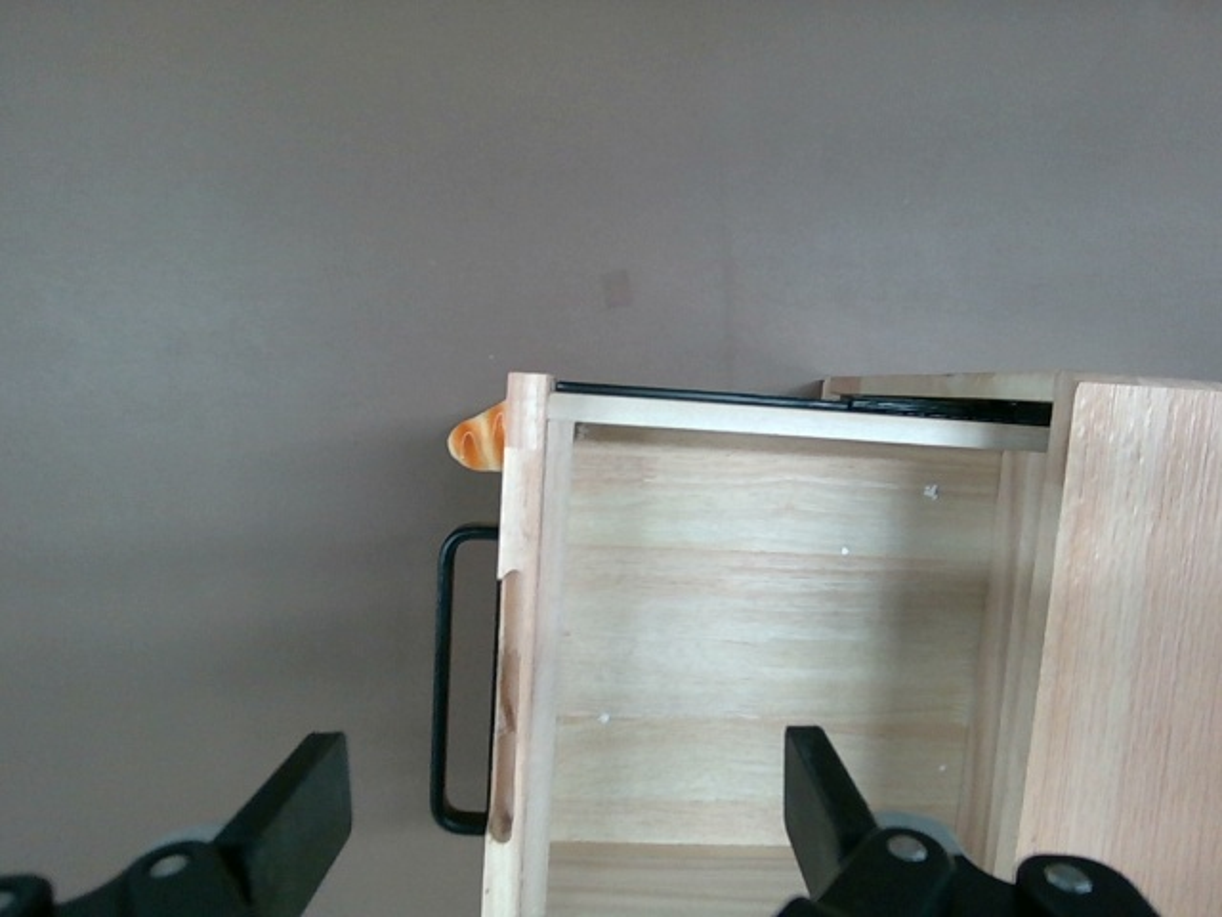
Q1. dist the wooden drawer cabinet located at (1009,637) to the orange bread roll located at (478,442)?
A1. 39.9 cm.

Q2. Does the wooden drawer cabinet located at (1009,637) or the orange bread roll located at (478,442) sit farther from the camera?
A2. The orange bread roll.

